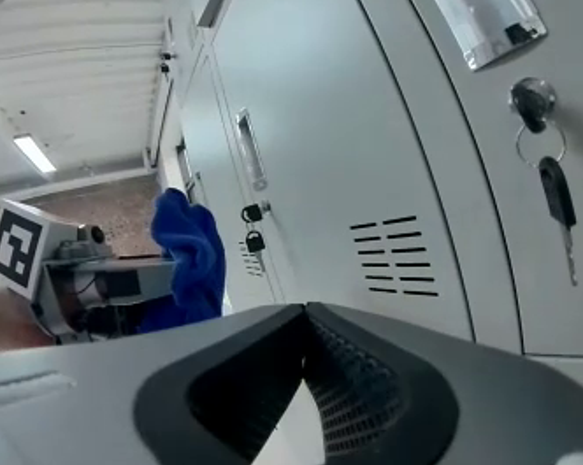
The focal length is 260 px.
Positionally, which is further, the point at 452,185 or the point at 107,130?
the point at 107,130

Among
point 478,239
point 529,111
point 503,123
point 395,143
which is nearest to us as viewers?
point 529,111

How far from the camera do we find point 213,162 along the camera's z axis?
0.463 metres

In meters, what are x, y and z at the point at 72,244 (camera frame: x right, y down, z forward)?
(-0.182, 0.018, 0.191)

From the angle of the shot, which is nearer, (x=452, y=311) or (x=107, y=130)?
(x=452, y=311)

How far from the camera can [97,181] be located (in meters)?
3.622

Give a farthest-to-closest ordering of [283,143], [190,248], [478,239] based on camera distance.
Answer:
[283,143] → [190,248] → [478,239]

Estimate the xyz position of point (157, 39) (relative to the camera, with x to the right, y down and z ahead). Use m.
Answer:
(-1.226, -1.636, 1.806)

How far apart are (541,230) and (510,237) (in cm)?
1.7

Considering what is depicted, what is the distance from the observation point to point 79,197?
358.2 centimetres

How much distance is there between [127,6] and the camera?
1336mm

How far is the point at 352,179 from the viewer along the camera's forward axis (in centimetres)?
19.8

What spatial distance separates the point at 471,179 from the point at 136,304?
258 millimetres

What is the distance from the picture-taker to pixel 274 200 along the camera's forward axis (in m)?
0.312

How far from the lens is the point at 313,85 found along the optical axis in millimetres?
196

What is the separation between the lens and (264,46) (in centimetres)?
23.4

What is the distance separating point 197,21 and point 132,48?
91.45 inches

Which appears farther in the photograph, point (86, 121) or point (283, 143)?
point (86, 121)

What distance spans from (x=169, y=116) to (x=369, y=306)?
3377 millimetres

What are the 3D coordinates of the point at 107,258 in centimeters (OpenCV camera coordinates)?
(-15.8, 2.8, 21.0)

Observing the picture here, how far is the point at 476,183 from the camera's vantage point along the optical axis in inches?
4.78

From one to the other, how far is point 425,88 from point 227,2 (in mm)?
317

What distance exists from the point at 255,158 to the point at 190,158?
35.2 cm
